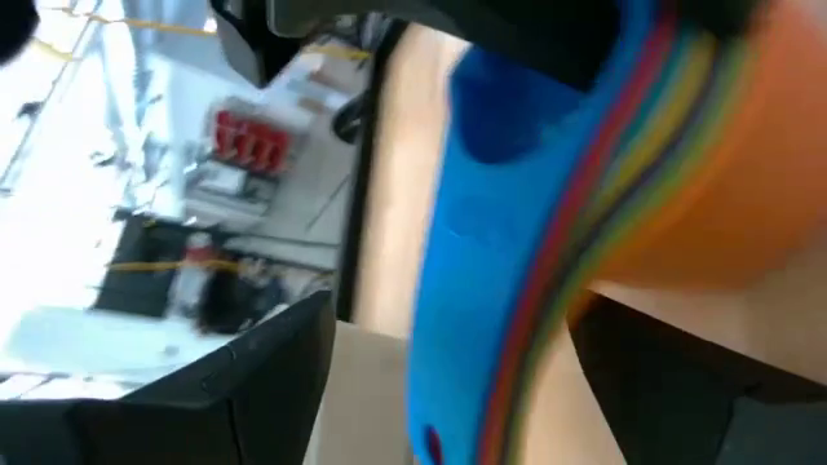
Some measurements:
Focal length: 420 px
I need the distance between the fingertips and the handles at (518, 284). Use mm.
Roughly 28 millimetres.
